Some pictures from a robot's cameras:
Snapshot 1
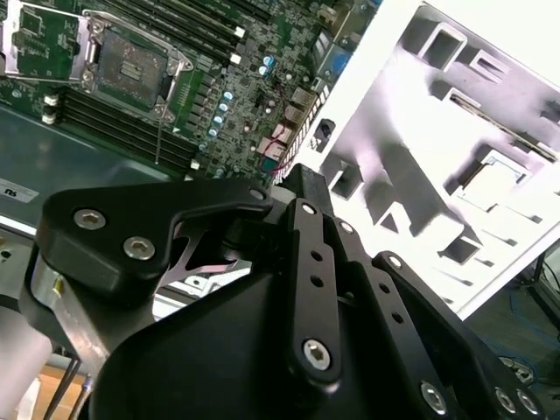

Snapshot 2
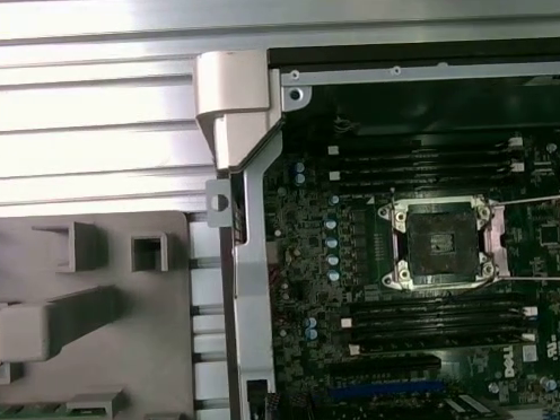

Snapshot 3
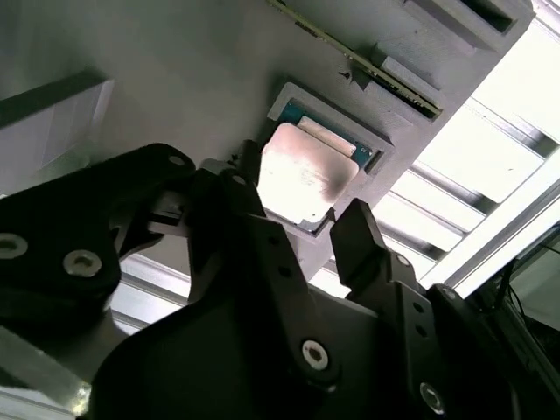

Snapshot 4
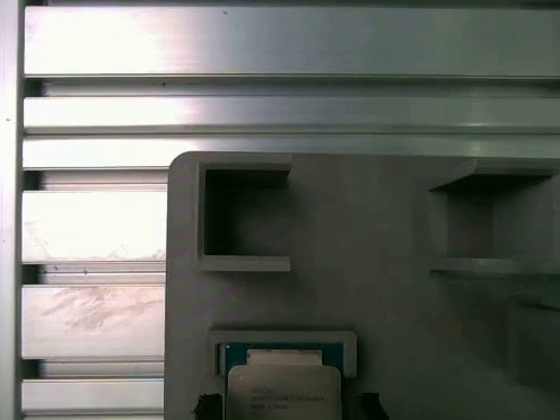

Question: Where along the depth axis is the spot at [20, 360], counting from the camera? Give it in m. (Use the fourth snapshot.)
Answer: 0.179

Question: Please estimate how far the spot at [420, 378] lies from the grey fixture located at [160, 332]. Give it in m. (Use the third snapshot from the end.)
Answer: 0.216

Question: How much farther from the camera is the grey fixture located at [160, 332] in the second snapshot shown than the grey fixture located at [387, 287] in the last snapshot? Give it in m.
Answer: 0.179

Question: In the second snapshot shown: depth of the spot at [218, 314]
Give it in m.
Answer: 0.373

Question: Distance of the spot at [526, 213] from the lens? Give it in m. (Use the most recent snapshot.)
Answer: 0.166

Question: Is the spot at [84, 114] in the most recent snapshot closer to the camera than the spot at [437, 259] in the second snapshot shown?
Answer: yes

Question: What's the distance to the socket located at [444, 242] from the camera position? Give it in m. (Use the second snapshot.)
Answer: 0.369

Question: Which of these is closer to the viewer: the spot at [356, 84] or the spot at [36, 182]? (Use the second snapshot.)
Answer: spot at [356, 84]

